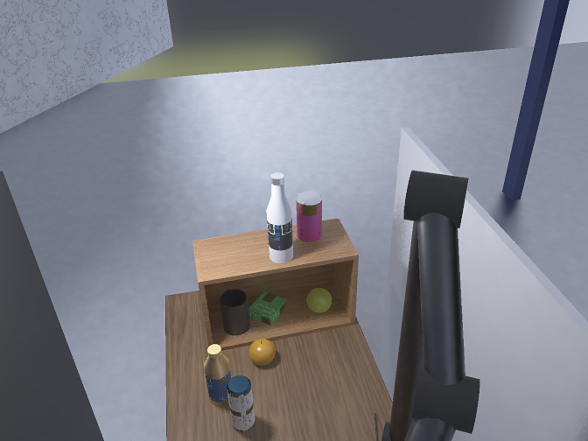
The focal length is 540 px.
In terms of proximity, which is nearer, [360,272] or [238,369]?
[238,369]

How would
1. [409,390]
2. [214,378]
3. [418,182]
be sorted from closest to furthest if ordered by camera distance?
[418,182]
[409,390]
[214,378]

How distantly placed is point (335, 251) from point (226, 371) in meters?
0.40

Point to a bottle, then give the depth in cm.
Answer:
[279,222], 126.2 cm

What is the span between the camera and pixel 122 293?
2.62 metres

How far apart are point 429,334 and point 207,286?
929 millimetres

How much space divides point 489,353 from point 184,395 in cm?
71.9

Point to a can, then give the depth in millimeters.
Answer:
[241,402], 1160 millimeters

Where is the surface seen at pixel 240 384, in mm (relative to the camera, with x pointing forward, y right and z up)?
(1164, -116, -355)

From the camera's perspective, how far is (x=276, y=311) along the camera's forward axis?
4.867ft

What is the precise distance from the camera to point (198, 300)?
158.7 cm

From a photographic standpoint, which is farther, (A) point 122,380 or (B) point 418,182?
(A) point 122,380

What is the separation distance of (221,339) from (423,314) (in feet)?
2.80

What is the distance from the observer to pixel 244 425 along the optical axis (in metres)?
1.21

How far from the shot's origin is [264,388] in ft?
4.32

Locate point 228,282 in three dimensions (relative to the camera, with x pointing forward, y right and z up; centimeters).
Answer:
(151.9, -18.3, -17.5)

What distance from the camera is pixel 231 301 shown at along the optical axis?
147.0cm

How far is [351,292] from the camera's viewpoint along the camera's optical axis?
1.43 meters

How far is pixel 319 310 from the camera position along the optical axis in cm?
148.1

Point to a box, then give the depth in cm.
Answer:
[267, 307], 149.3 cm
